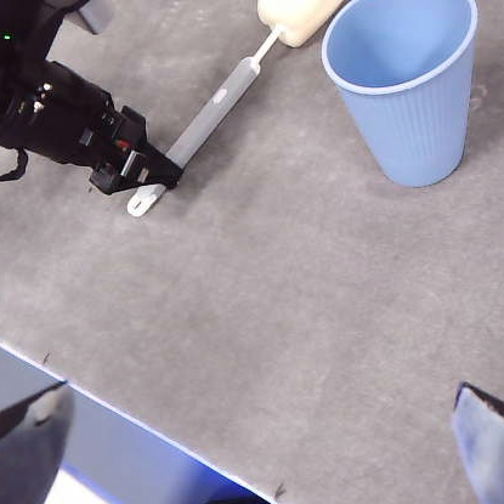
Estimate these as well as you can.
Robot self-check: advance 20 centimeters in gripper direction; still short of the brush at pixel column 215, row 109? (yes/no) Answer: yes
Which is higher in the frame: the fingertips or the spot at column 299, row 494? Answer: the fingertips
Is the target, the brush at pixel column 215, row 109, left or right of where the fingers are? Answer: left
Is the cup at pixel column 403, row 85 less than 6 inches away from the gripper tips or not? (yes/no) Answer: no
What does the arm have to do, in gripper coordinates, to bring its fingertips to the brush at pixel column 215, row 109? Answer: left 4.2 centimeters, up 4.7 centimeters, forward 36.1 centimeters
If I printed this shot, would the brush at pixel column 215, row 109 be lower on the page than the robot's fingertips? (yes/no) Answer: no
